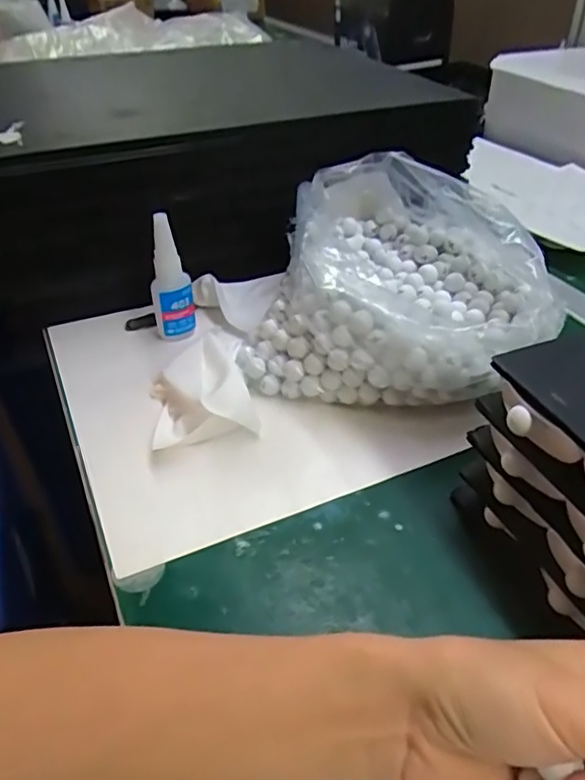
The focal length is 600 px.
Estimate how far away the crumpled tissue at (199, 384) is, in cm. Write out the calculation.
Edge pixels: (205, 333), (205, 440)
Physical span ≈ 8.0 cm
Span in pixels = 440 − 333 = 107 px
Depth = focal length × physical span / span in pixels = 600 × 8.0 / 107 = 44.9 cm
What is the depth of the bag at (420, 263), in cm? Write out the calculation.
Edge pixels: (254, 331), (562, 329)
Physical span ≈ 24.9 cm
Span in pixels = √((562 − 254)² + (331 − 329)²) = 308 px
Depth = focal length × physical span / span in pixels = 600 × 24.9 / 308 = 48.5 cm
